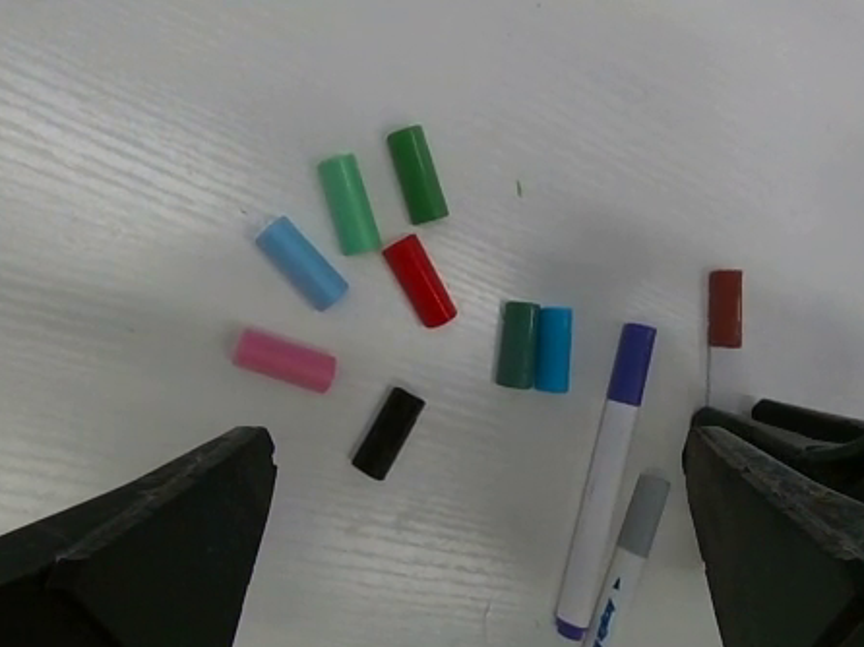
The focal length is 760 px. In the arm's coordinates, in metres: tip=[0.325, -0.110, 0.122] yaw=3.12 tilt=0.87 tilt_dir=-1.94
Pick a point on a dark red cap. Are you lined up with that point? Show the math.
Dark red cap: pixel (409, 260)
Spot straight below the gripper: (365, 383)
Offset right in the image ≈ 0.013 m
Offset up in the image ≈ 0.040 m
Image right, in the arm's axes = (cos(yaw), sin(yaw)) = (cos(3.12), sin(3.12)) = (-1.000, 0.022)
Image up, in the arm's axes = (-sin(yaw), cos(yaw)) = (-0.022, -1.000)
Move = offset right × image right + offset up × image up = 0.013 × (-1.000, 0.022) + 0.040 × (-0.022, -1.000) = (-0.014, -0.040) m
Target = tip + move = (0.325, -0.110) + (-0.014, -0.040) = (0.311, -0.150) m
Distance to move = √((-0.014)² + (-0.040)²) = 0.042 m
Lined up (within 0.02 m)? 0.042 ≥ 0.02, so no
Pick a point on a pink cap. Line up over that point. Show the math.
Pink cap: pixel (262, 353)
Spot straight below the gripper: (365, 383)
Offset right in the image ≈ -0.033 m
Offset up in the image ≈ 0.012 m
Image right, in the arm's axes = (cos(yaw), sin(yaw)) = (cos(3.12), sin(3.12)) = (-1.000, 0.022)
Image up, in the arm's axes = (-sin(yaw), cos(yaw)) = (-0.022, -1.000)
Move = offset right × image right + offset up × image up = -0.033 × (-1.000, 0.022) + 0.012 × (-0.022, -1.000) = (0.033, -0.013) m
Target = tip + move = (0.325, -0.110) + (0.033, -0.013) = (0.358, -0.123) m
Distance to move = √(0.033² + (-0.013)²) = 0.035 m
Lined up before moving (within 0.02 m)? 0.035 ≥ 0.02, so no
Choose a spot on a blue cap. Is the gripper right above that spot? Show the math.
Blue cap: pixel (279, 241)
Spot straight below the gripper: (365, 383)
Offset right in the image ≈ -0.027 m
Offset up in the image ≈ 0.045 m
Image right, in the arm's axes = (cos(yaw), sin(yaw)) = (cos(3.12), sin(3.12)) = (-1.000, 0.022)
Image up, in the arm's axes = (-sin(yaw), cos(yaw)) = (-0.022, -1.000)
Move = offset right × image right + offset up × image up = -0.027 × (-1.000, 0.022) + 0.045 × (-0.022, -1.000) = (0.026, -0.046) m
Target = tip + move = (0.325, -0.110) + (0.026, -0.046) = (0.351, -0.156) m
Distance to move = √(0.026² + (-0.046)²) = 0.053 m
Lined up (within 0.02 m)? 0.053 ≥ 0.02, so no
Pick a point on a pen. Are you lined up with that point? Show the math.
Pen: pixel (649, 494)
Spot straight below the gripper: (365, 383)
Offset right in the image ≈ 0.110 m
Offset up in the image ≈ -0.050 m
Image right, in the arm's axes = (cos(yaw), sin(yaw)) = (cos(3.12), sin(3.12)) = (-1.000, 0.022)
Image up, in the arm's axes = (-sin(yaw), cos(yaw)) = (-0.022, -1.000)
Move = offset right × image right + offset up × image up = 0.110 × (-1.000, 0.022) + (-0.050) × (-0.022, -1.000) = (-0.109, 0.052) m
Target = tip + move = (0.325, -0.110) + (-0.109, 0.052) = (0.216, -0.058) m
Distance to move = √((-0.109)² + 0.052²) = 0.121 m
Lined up (within 0.02 m)? 0.121 ≥ 0.02, so no
